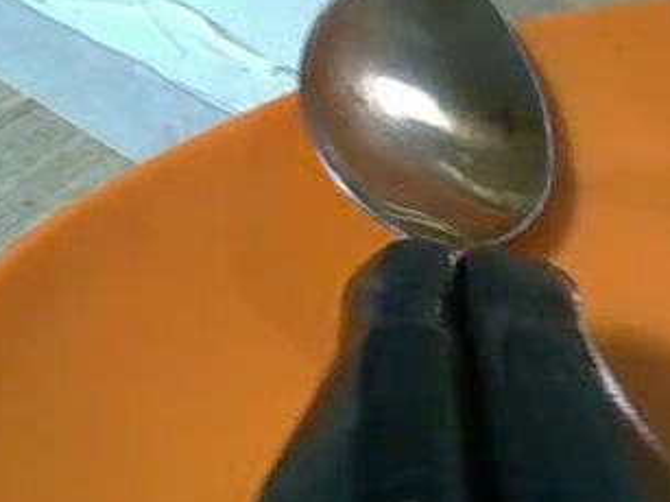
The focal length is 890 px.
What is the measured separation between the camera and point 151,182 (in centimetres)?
13.0

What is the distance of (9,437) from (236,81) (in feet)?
0.288

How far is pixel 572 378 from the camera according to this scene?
0.233ft

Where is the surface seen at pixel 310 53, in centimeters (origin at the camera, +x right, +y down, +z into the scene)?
(-0.4, -3.5, 15.5)

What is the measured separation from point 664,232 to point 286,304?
60 mm

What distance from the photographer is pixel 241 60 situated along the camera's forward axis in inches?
6.91

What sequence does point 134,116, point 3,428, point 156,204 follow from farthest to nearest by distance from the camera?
point 134,116 → point 156,204 → point 3,428

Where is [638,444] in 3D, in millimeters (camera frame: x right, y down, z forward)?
(23, 15, 67)

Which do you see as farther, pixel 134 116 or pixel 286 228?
pixel 134 116

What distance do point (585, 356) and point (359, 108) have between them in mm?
77

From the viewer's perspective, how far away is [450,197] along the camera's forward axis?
138mm

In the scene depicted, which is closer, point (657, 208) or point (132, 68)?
point (657, 208)

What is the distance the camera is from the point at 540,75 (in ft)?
0.479

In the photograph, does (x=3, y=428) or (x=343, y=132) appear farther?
(x=343, y=132)

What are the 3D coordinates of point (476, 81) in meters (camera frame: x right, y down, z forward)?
(0.024, -0.028, 0.145)

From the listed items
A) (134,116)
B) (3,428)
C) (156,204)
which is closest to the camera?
(3,428)

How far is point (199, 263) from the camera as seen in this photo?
4.84 inches

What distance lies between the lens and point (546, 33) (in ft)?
0.495

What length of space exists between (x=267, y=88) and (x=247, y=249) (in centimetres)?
5.3

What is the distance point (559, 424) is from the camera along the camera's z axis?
0.066 metres

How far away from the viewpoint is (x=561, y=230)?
135mm

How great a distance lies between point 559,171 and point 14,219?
0.087 m

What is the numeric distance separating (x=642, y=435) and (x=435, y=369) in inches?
0.68
